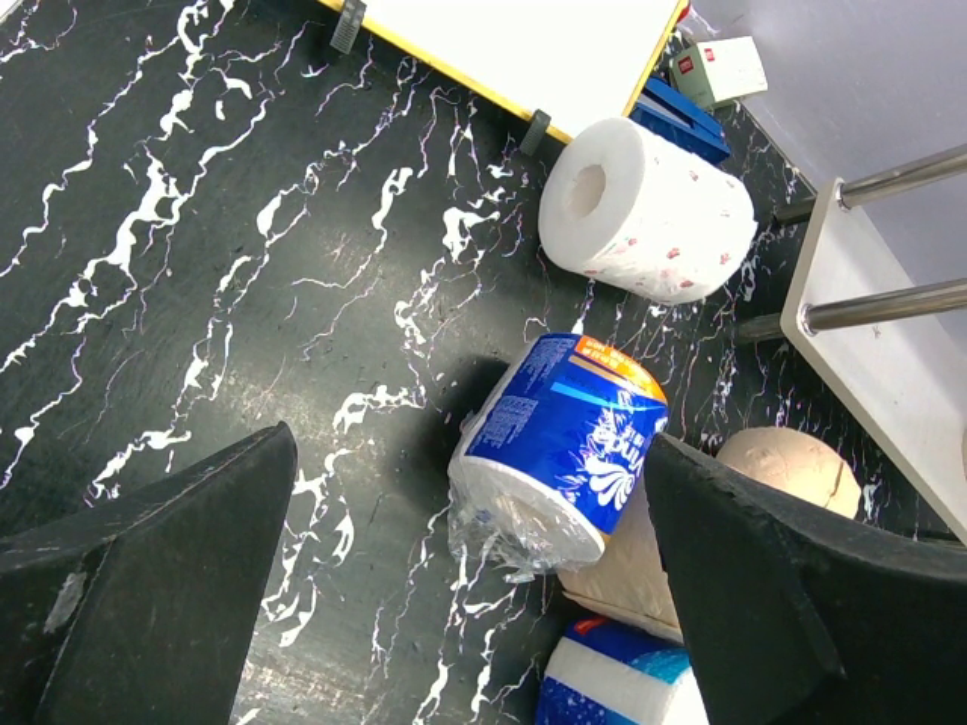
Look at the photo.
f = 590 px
**Question:** From the whiteboard located at (x=568, y=59), is the white roll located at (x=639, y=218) down or up in the frame?
**Answer:** down

**Question:** Is the white roll narrow enough to be grasped by fingers that can open only to 6 centimeters? Yes or no?
**Answer:** no

